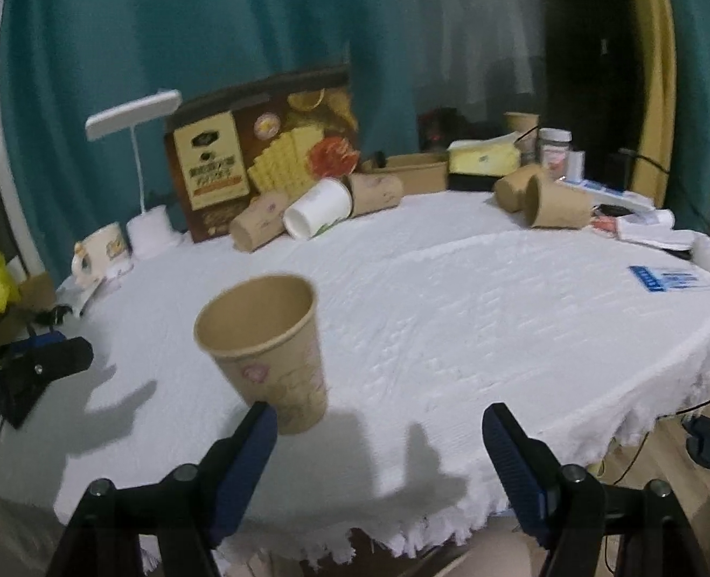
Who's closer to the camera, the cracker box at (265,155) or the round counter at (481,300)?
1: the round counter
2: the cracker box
1
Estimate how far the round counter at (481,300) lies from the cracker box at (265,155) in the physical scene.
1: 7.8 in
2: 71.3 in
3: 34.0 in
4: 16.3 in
4
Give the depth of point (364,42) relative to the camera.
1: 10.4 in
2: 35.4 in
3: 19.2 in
3
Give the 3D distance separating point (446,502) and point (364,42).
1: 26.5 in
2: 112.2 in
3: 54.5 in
1
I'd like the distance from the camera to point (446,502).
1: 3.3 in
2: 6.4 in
2
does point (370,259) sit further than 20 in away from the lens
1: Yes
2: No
2
